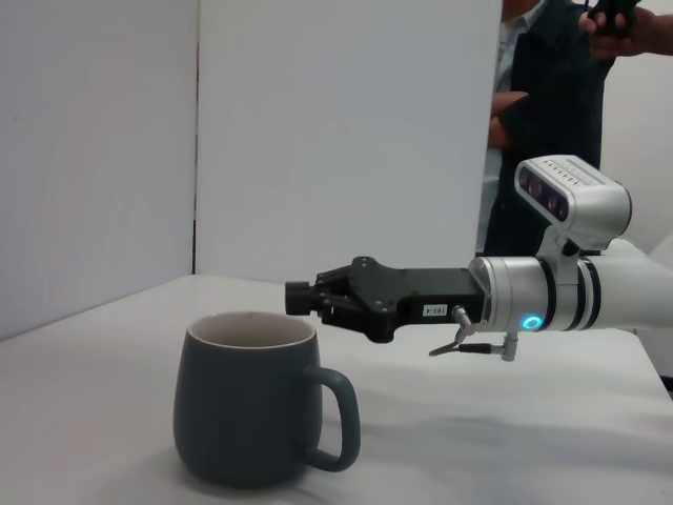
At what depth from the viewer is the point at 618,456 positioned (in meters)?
0.450

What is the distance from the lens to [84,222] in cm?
70.4

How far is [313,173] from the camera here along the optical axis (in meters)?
0.855

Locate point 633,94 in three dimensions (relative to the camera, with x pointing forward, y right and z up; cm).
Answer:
(173.6, 81.5, 43.3)

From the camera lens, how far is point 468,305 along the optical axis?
0.439 metres

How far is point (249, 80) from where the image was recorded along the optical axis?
2.819 ft

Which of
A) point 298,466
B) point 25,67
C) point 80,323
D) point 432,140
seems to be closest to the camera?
point 298,466

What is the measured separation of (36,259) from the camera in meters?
0.646

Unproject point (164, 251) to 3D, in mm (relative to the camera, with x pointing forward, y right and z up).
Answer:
(857, -220, 4)

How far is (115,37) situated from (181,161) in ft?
0.642

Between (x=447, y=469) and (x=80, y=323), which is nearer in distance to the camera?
(x=447, y=469)

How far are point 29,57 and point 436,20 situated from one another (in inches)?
17.82

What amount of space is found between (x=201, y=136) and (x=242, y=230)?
0.143 m

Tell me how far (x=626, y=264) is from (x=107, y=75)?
55.5 centimetres

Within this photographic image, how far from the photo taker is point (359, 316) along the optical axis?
43.8 cm

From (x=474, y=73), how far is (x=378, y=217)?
21.2cm

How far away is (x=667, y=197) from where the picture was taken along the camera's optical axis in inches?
69.17

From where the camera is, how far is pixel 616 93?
174.5 cm

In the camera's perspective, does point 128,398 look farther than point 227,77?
No

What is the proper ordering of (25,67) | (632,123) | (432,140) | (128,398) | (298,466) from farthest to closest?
(632,123) > (432,140) > (25,67) > (128,398) > (298,466)

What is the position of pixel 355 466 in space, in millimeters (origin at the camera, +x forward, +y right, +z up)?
(416, 17, -137)

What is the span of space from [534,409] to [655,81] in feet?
4.926
